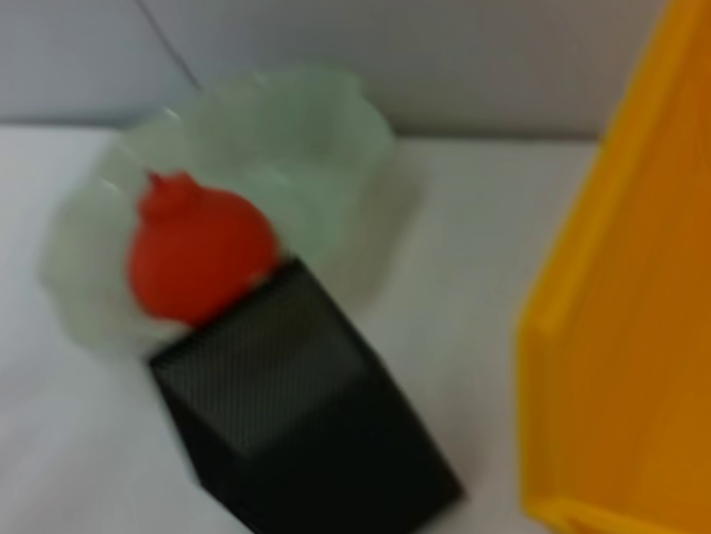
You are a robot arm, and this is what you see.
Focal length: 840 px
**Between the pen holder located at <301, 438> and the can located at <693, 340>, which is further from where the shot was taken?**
the can

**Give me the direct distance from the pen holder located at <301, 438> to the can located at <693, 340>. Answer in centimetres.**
roughly 18.0 cm

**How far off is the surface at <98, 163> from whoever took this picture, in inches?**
roughly 21.4 in

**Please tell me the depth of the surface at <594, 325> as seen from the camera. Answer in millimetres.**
roughly 279 mm

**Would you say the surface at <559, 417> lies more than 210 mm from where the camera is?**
yep

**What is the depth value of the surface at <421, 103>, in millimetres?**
roughly 517 mm

